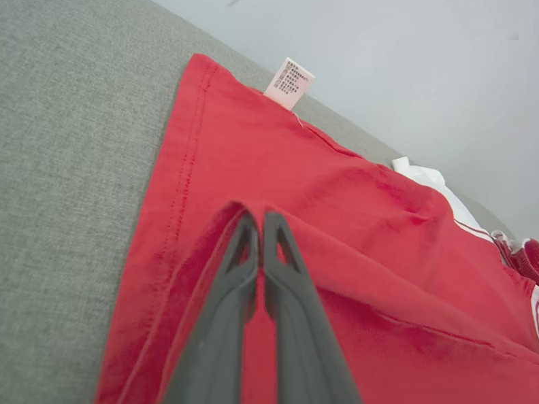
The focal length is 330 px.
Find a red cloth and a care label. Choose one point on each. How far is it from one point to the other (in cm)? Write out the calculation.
Red cloth: at (488, 373), depth ~ 21.2 cm
Care label: at (292, 81), depth ~ 22.9 cm
Gap across the image ~ 23.4 cm
Depth gap = 22.9 - 21.2 = 1.7 cm
Distance = sqrt(gap across the image**2 + depth gap**2) = sqrt(23.4**2 + 1.7**2) = 23.5 cm
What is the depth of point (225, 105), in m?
0.209
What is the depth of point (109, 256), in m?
0.119
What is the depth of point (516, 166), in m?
0.653
